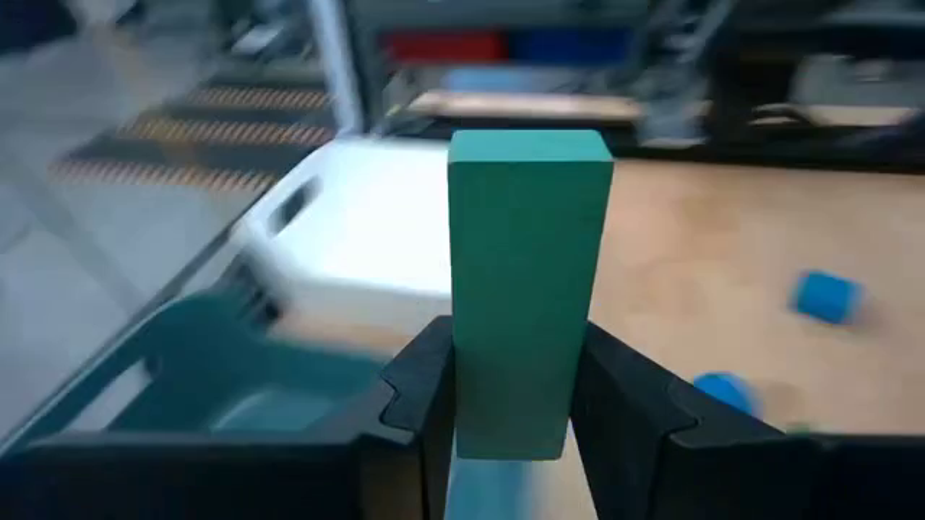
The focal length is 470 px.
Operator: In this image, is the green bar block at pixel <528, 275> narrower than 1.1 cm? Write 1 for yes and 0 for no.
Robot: 0
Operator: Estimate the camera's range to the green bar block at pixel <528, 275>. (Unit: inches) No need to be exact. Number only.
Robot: 3
